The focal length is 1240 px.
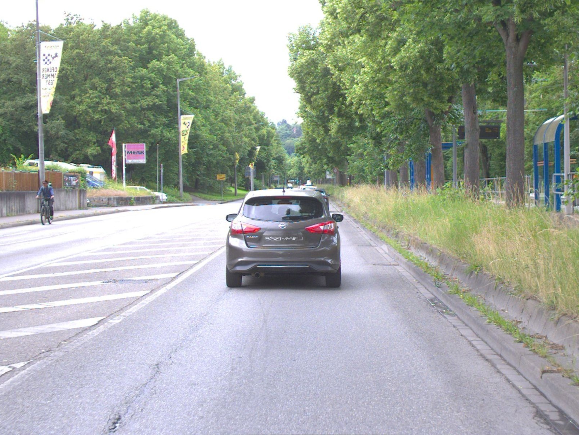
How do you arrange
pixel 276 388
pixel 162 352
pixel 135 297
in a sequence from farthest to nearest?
pixel 135 297 → pixel 162 352 → pixel 276 388

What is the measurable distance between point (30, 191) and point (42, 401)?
5341 centimetres

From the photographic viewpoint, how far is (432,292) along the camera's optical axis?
60.7ft

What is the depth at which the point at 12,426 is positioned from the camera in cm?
768

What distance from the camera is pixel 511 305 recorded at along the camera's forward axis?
567 inches

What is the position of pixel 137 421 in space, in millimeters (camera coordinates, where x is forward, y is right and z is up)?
(7935, -970, -1295)

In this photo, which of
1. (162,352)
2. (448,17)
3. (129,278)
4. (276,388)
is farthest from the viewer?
(448,17)

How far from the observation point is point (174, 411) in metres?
8.37

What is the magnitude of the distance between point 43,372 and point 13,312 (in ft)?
16.7

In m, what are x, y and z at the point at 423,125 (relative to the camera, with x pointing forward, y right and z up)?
(43.82, 4.73, 3.24)

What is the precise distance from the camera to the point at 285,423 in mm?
8036

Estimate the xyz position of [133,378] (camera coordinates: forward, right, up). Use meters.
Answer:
(9.74, -1.22, -1.26)

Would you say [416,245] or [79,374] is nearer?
[79,374]

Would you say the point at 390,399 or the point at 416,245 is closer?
the point at 390,399

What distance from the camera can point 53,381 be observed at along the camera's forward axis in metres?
9.37

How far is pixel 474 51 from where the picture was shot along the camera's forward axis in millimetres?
28874

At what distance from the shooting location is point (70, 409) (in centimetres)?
827

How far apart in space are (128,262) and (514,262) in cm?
1143

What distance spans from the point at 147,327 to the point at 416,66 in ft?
64.1

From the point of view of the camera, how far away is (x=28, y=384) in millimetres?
9212

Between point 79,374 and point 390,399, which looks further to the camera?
point 79,374

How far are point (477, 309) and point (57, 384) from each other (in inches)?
258

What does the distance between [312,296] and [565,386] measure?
854 cm
